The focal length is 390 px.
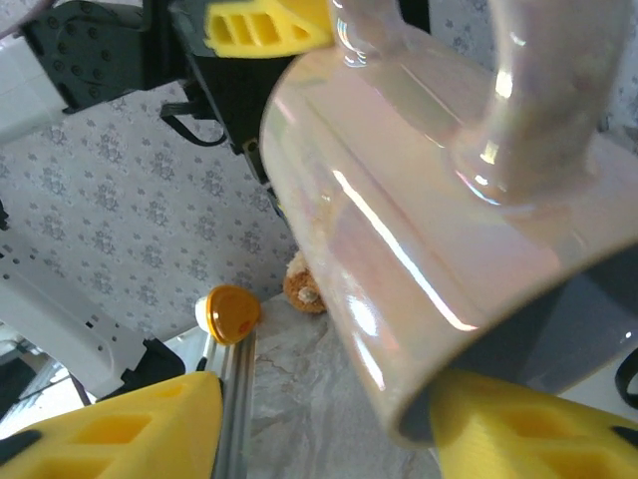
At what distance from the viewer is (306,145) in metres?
0.107

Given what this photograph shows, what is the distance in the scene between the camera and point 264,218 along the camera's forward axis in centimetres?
71.0

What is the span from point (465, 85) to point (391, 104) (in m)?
0.016

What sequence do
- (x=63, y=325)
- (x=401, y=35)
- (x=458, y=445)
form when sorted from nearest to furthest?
(x=458, y=445) → (x=401, y=35) → (x=63, y=325)

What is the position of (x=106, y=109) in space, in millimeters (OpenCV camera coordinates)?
(-339, -207, 610)

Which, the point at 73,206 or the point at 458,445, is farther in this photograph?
the point at 73,206

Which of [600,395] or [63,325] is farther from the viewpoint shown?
[63,325]

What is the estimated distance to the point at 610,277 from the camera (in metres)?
0.107

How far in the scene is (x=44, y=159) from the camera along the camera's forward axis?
0.634 meters

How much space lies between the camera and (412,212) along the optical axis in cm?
7.5

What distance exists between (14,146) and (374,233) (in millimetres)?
755

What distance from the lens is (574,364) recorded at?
0.117 metres

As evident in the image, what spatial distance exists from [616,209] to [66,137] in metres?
0.742

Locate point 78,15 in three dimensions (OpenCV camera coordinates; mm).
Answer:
(-149, -138, 238)

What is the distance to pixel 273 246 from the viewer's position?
736mm

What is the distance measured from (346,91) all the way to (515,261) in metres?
0.063

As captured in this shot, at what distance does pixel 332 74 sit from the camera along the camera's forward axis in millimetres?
109

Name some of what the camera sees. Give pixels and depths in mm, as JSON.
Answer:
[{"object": "mug", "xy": [419, 230], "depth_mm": 72}]
